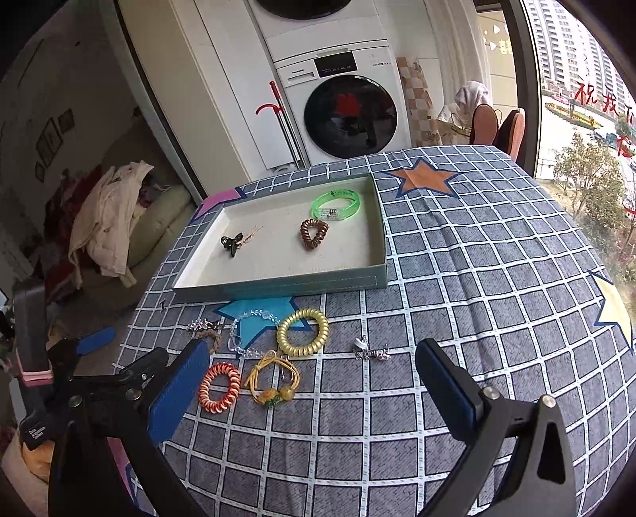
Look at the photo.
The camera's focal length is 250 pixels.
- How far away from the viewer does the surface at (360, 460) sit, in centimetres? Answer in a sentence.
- The surface at (360, 460) sits 14.7 centimetres from the camera.
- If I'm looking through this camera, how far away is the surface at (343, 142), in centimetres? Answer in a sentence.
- Looking through the camera, the surface at (343, 142) is about 119.9 centimetres away.
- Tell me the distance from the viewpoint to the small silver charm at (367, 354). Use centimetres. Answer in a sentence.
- From the viewpoint of this photo, the small silver charm at (367, 354) is 21.0 centimetres away.
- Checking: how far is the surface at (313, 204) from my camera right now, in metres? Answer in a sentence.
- The distance between the lens and the surface at (313, 204) is 0.384 metres.
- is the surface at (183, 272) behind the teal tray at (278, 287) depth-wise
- Yes
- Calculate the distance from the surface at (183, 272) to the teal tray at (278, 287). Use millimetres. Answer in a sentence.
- A string stretched from the surface at (183, 272) to the teal tray at (278, 287) would measure 174 millimetres.
